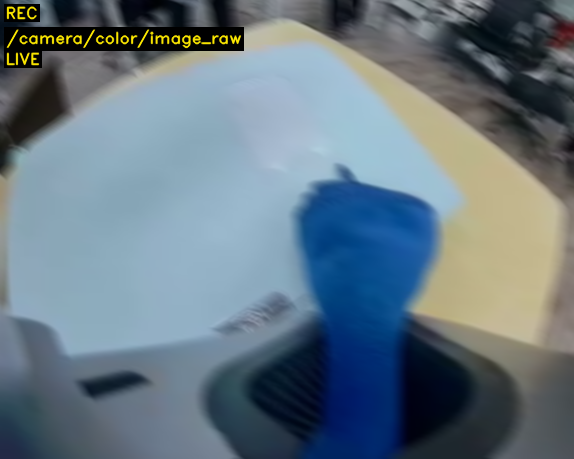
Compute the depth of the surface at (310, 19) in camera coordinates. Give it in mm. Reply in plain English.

About 1865 mm.

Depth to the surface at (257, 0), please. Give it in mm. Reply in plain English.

That's 2001 mm.

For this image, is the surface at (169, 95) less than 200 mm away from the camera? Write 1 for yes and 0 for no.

0

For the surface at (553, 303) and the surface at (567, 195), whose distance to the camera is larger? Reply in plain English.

The surface at (567, 195) is further away.

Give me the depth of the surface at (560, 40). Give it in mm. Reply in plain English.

It's 796 mm away.

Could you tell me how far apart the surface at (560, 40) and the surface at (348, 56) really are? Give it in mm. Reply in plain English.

Approximately 3179 mm.

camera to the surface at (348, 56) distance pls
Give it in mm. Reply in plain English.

Around 310 mm.

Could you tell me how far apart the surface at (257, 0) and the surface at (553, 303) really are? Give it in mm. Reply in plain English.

Estimated: 3796 mm.

